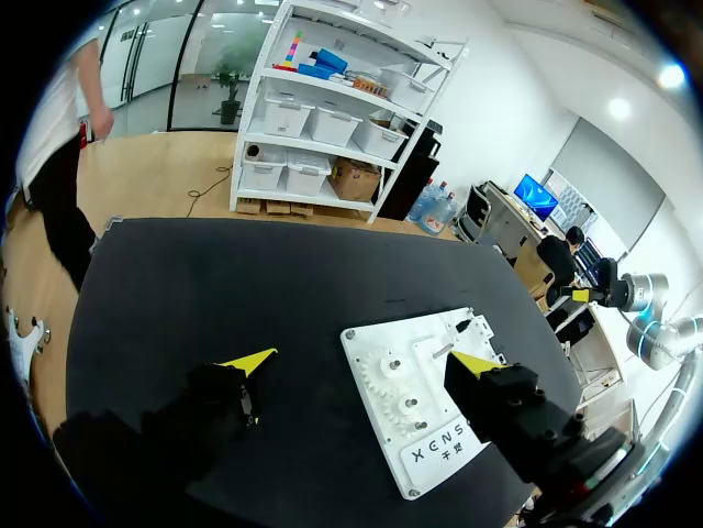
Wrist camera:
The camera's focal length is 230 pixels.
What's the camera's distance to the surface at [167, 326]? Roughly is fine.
20 centimeters

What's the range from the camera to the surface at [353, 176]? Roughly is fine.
155 centimeters

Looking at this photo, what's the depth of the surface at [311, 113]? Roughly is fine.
119 centimeters

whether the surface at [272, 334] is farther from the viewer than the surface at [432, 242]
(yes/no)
no

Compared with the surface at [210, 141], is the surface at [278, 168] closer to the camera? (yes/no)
yes

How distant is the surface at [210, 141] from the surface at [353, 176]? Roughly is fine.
181 centimeters

